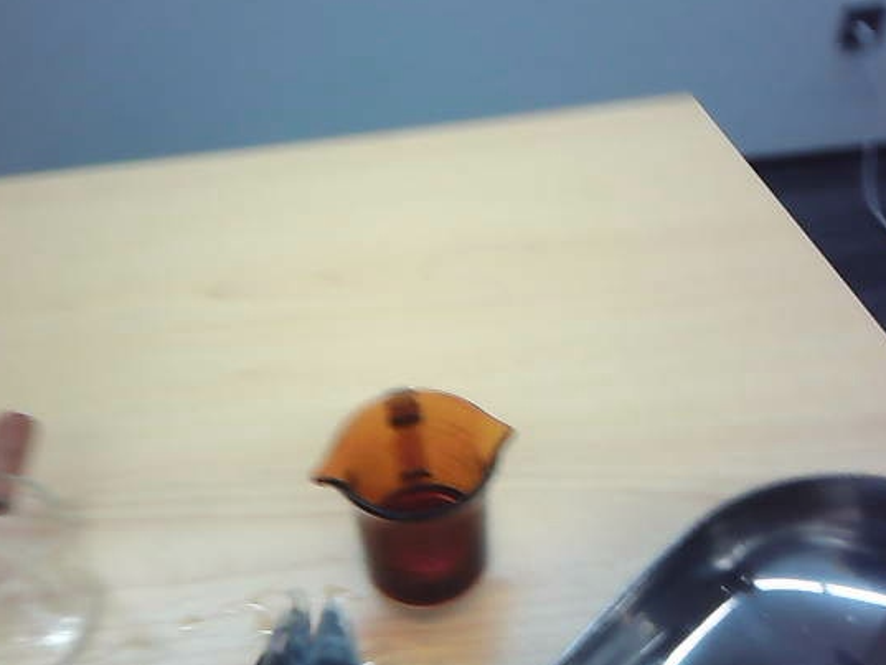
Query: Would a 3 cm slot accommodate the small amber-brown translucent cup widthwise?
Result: No
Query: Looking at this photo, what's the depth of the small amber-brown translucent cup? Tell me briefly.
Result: Somewhere near 29.7 cm.
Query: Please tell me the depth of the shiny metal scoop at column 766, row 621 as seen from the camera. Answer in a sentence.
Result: Its depth is about 24.1 cm.
